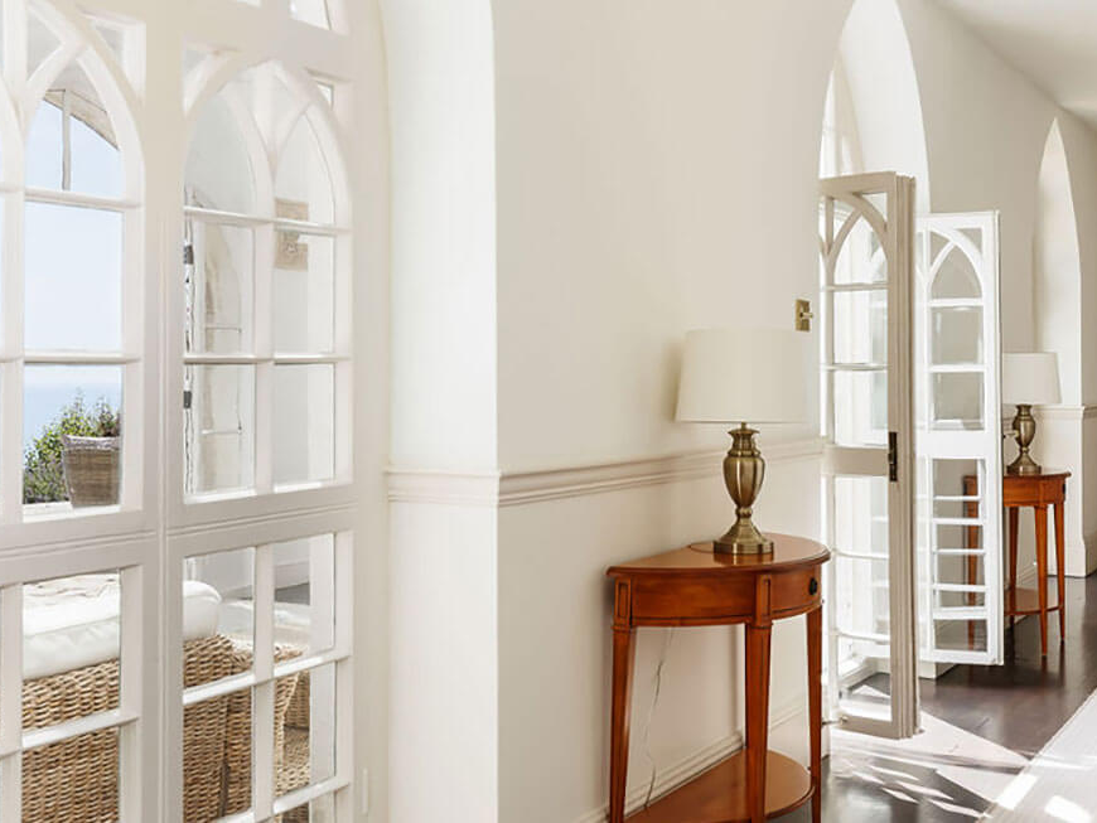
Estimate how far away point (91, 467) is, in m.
2.23
